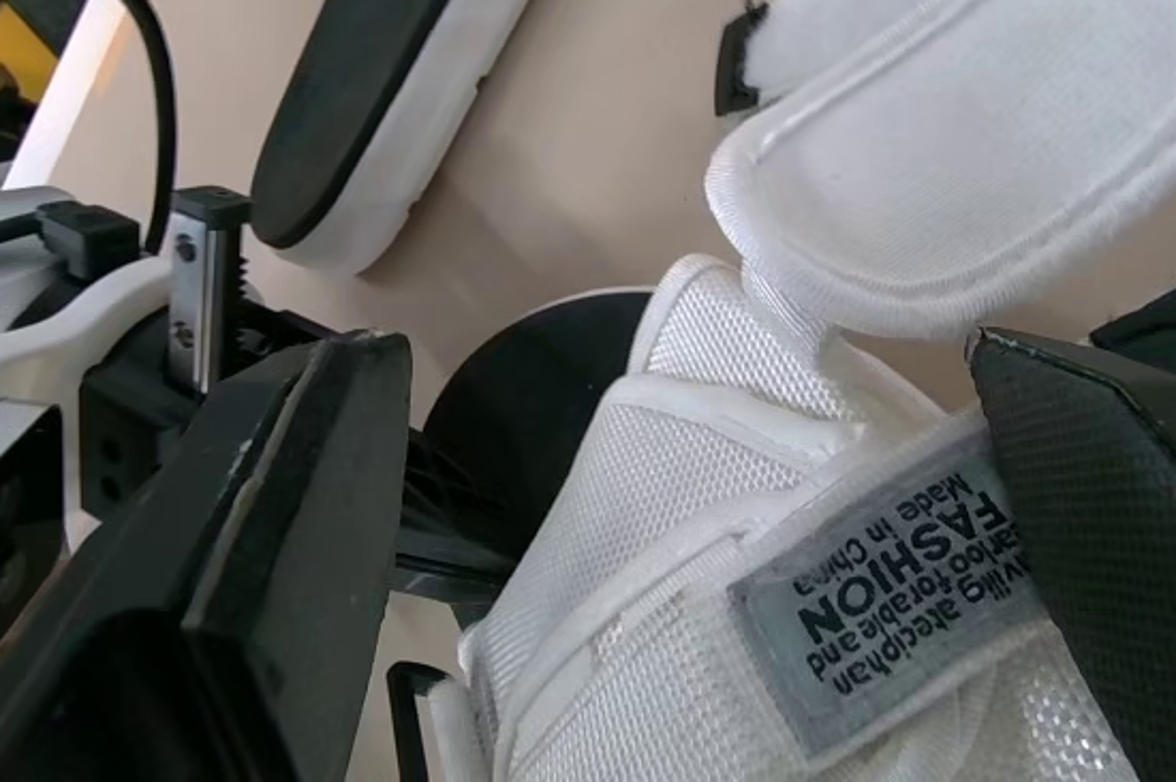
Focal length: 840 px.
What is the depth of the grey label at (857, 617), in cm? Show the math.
Actual size ~ 3.0 cm
Edges: (765, 676), (1011, 520)
Size in pixels = sqrt((1011 - 765)**2 + (676 - 520)**2) = 291 px
Distance = focal length * actual size / size in pixels = 840 * 3.0 / 291 = 8.7 cm
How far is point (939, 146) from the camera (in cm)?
11.2
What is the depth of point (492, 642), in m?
0.15
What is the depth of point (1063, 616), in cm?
7.8
